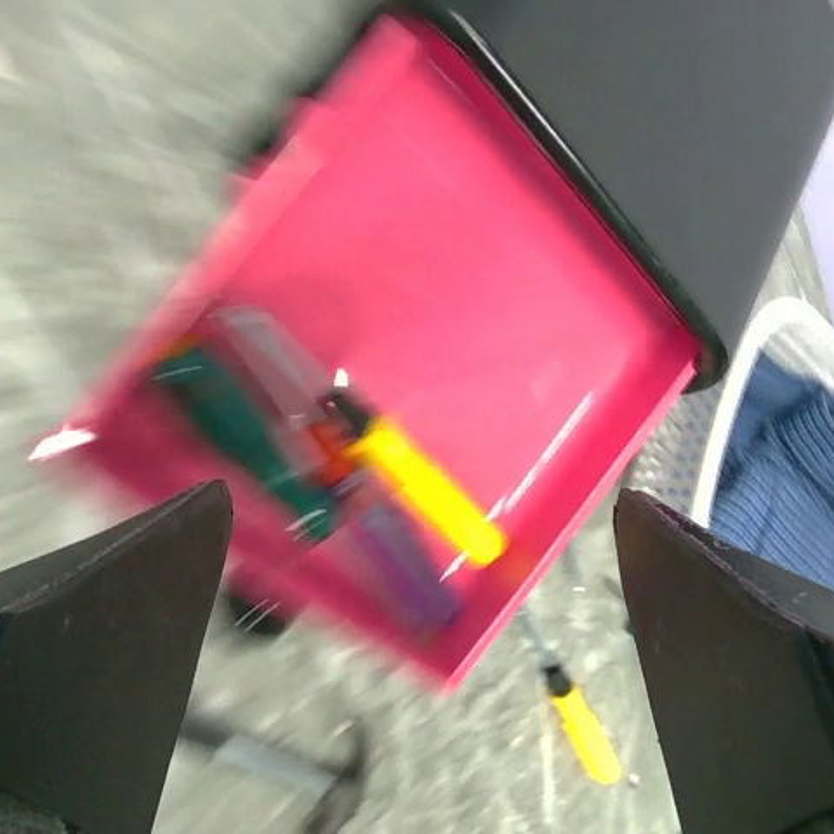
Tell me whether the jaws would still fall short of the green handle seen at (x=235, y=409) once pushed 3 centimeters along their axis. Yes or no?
Yes.
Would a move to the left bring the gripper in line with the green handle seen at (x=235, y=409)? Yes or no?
Yes.
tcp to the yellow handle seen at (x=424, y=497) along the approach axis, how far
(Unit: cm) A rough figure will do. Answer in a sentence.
It's 6 centimeters.
